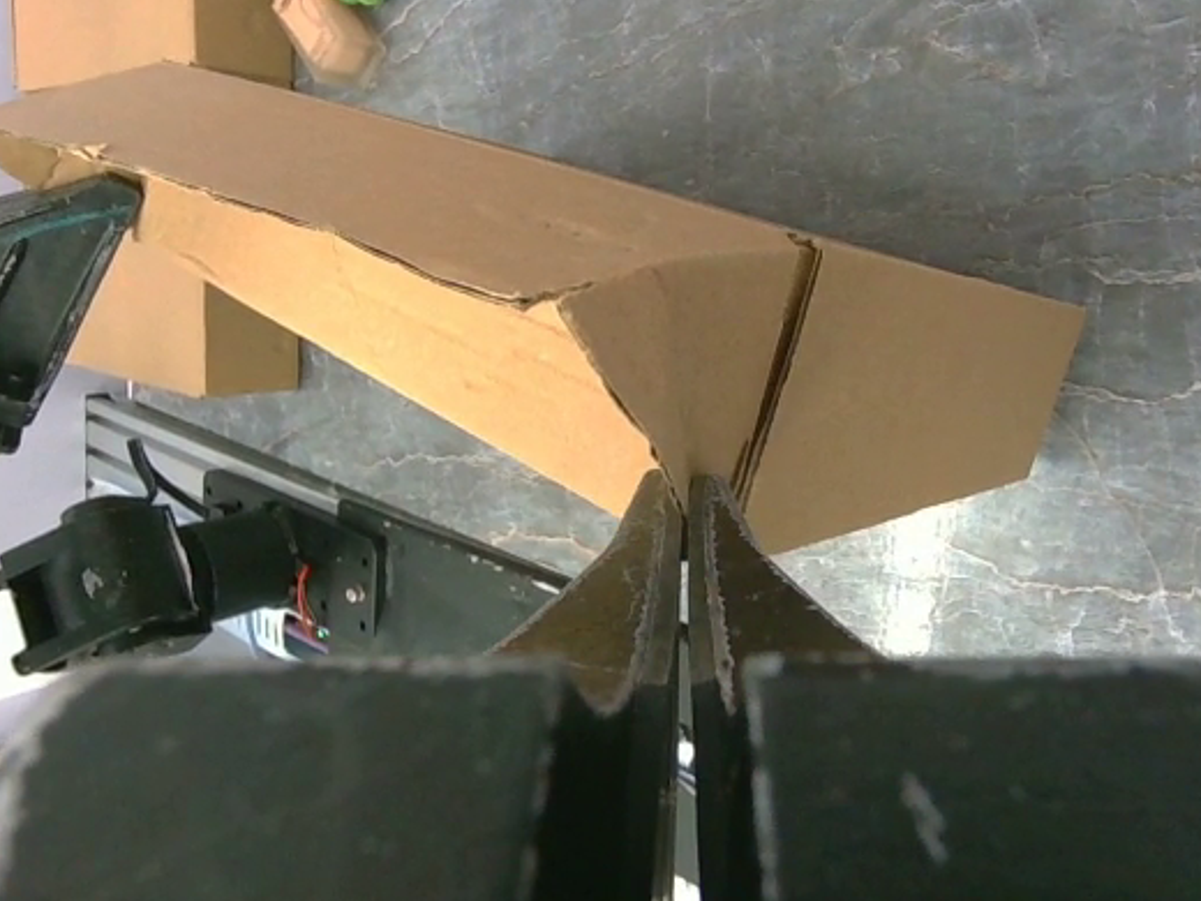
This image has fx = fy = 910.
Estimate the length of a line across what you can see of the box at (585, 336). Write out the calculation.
Physical size ≈ 34.7 cm
Edges: (17, 177), (1031, 462)
Apparent size = √((1031 − 17)² + (462 − 177)²) = 1053 px
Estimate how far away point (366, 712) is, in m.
0.032
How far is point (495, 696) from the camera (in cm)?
3.3
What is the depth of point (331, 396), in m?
0.556
